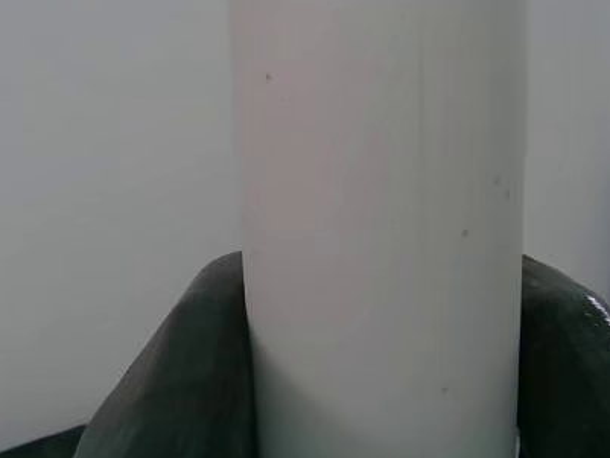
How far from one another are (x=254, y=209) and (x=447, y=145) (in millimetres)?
22

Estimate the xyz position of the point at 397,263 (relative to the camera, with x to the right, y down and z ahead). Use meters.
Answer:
(0.010, 0.004, 0.064)

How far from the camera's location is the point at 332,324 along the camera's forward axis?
0.066 meters

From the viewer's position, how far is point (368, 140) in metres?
0.062

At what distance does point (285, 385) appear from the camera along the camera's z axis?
7.0 centimetres

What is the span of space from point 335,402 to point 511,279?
2.4cm

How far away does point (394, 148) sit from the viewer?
0.062 meters

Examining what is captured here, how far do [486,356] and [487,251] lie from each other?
0.039 ft

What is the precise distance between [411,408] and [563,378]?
1.6cm

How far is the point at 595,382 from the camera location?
61 mm

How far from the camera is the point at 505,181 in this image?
66mm

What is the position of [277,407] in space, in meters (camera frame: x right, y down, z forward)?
(-0.003, 0.021, 0.071)

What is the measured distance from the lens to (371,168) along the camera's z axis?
63 mm

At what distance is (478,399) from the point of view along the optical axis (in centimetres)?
6.8

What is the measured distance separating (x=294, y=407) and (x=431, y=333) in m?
0.018

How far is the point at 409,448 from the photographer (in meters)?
0.067

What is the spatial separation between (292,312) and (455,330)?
0.058 ft

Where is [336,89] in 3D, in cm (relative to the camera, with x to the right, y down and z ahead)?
(0.3, -1.4, 6.2)
